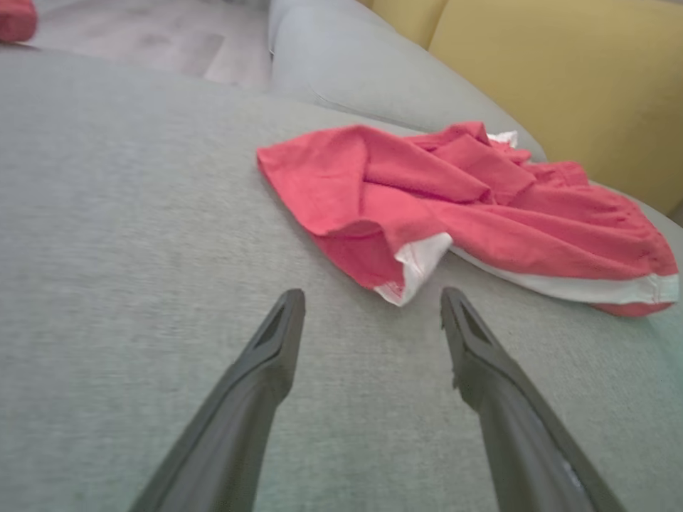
does the point at x=272, y=353 sit further than 5 cm away from the lens
Yes.

Which has more distance from the camera: the point at x=606, y=326 or the point at x=117, y=41? Tell me briefly.
My answer is the point at x=117, y=41.

In this picture, how far from the camera is the point at x=92, y=371? Answer in cm. Tell me briefly.
Roughly 12.5 cm from the viewpoint.

Identify whichever of the point at x=466, y=444 and the point at x=327, y=57 lies farther from the camera. Tell me briefly.
The point at x=327, y=57.

distance camera the point at x=136, y=395
Answer in cm. Tell me briefly.
Roughly 12.4 cm from the viewpoint.

